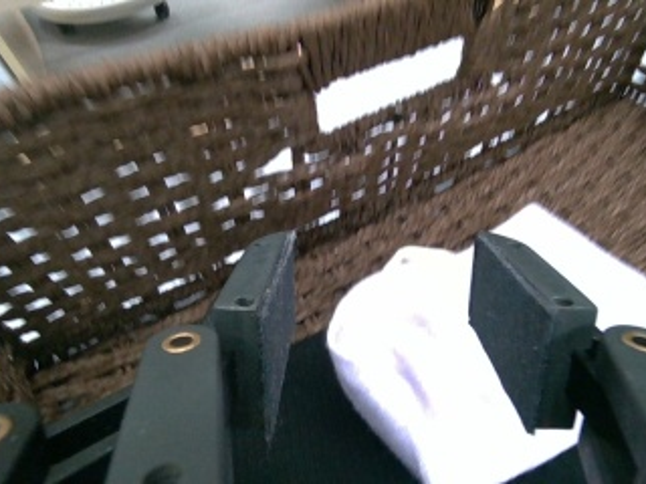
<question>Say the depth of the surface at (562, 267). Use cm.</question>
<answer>About 15.5 centimeters.</answer>
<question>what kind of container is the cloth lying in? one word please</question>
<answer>basket</answer>
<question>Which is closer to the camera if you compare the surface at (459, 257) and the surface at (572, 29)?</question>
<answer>The surface at (459, 257).</answer>
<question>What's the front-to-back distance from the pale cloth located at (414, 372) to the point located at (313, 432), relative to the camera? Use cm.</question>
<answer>About 2.2 centimeters.</answer>
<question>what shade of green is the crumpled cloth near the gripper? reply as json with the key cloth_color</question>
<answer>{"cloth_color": "not green, it's white"}</answer>
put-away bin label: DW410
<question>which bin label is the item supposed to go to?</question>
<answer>DW410</answer>
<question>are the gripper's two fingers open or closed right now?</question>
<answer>open, spread apart</answer>
